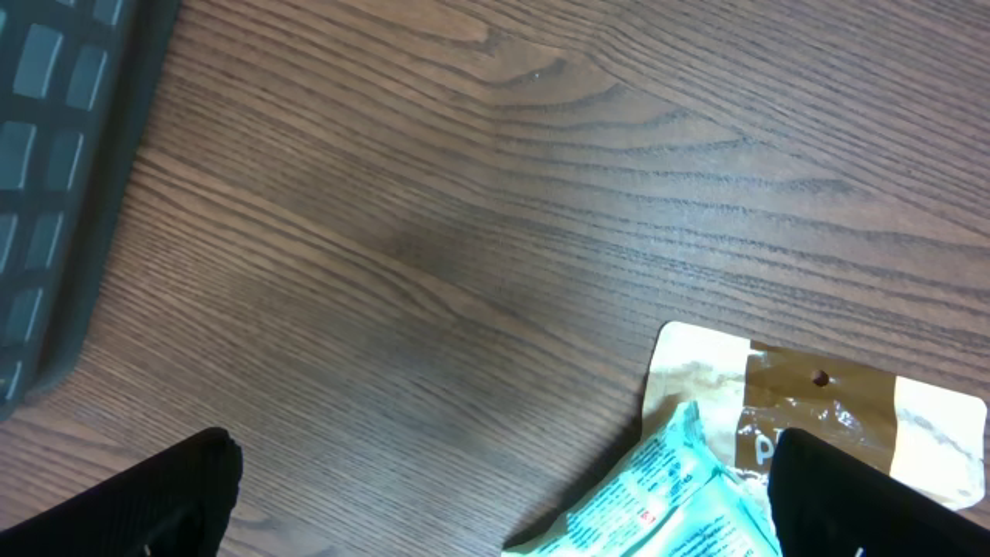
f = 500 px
[request] wrist camera: gripper needs up or down to point at the teal packet at pixel (669, 508)?
[reply] Down.
[request] What is the current distance between the fingertips and the beige packet at pixel (902, 423)?
[reply] Around 245 mm.
[request] Should you shift left or right to be lined up with the teal packet at pixel (669, 508)?
[reply] Right.
